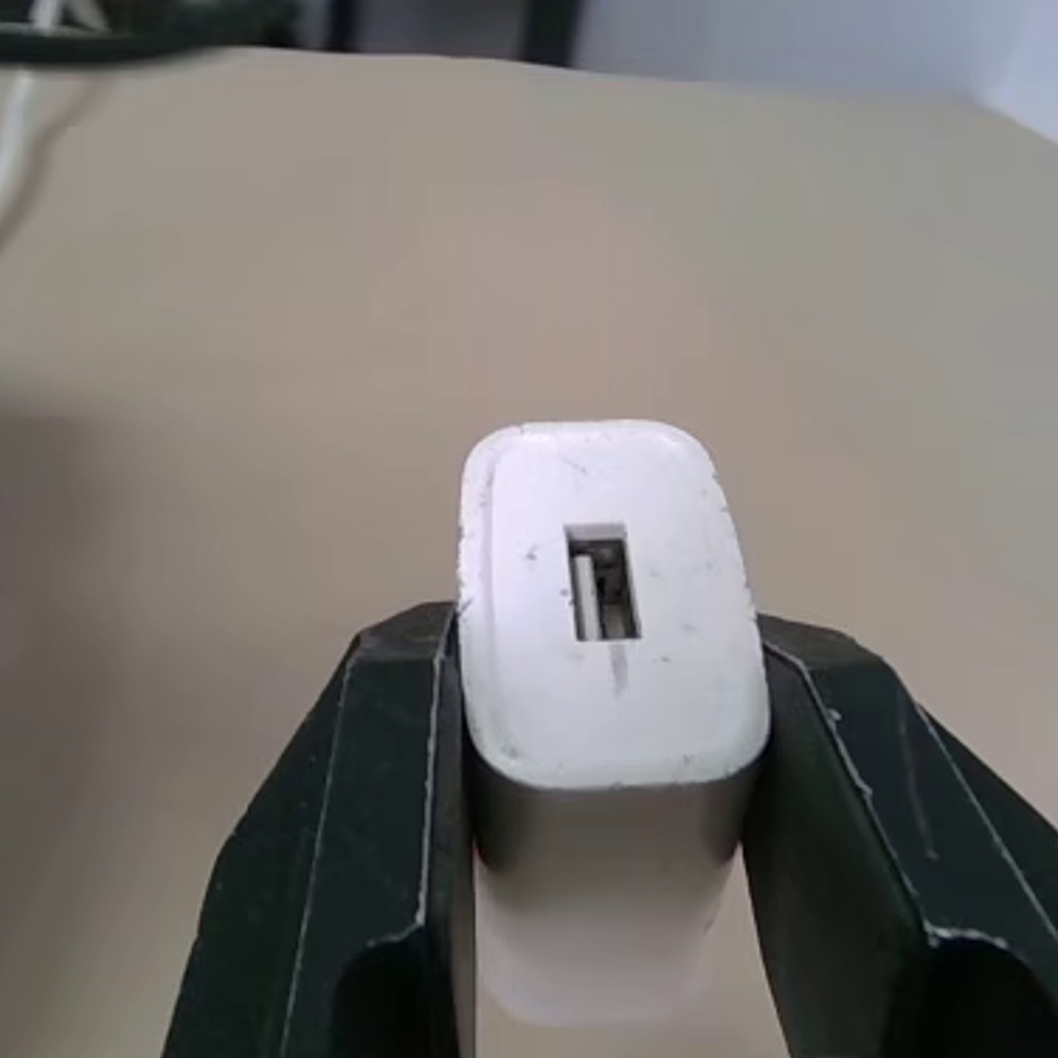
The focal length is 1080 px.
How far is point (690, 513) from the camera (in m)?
0.089
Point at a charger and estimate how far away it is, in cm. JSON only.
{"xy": [609, 671], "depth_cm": 7.8}
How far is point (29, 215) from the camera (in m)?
0.353
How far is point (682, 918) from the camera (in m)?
0.088
